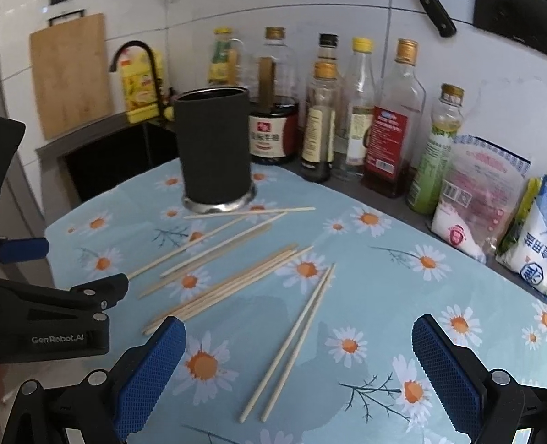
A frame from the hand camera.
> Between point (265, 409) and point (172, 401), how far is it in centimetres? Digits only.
8.0
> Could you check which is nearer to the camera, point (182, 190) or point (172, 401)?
point (172, 401)
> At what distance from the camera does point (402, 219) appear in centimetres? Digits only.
39.5
